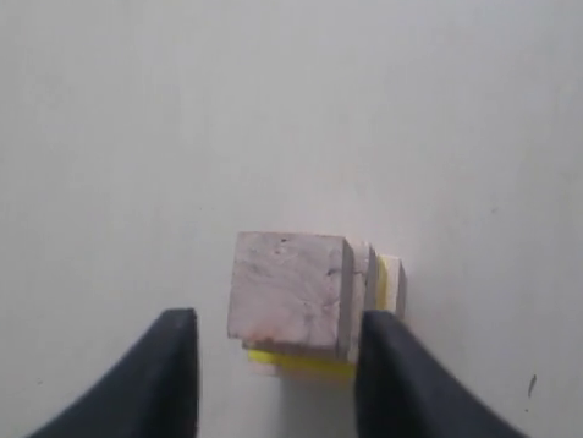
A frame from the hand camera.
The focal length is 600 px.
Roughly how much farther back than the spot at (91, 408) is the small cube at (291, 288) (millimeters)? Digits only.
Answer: 129
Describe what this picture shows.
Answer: A gripper's two dark, blurry fingers are positioned near a stack of blocks, with a pale greyish-pink one on top and yellow visible below, on a plain light surface.
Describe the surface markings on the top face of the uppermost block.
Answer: faint dark scuffs and smudges
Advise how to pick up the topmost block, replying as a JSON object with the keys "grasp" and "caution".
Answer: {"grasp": "close the fingers gently on two opposite sides of the top block and lift straight up", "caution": "avoid bumping or shifting the blocks beneath it"}
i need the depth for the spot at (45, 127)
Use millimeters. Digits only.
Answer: 516
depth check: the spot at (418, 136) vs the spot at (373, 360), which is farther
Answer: spot at (418, 136)
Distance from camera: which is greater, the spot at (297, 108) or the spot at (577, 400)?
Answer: spot at (297, 108)
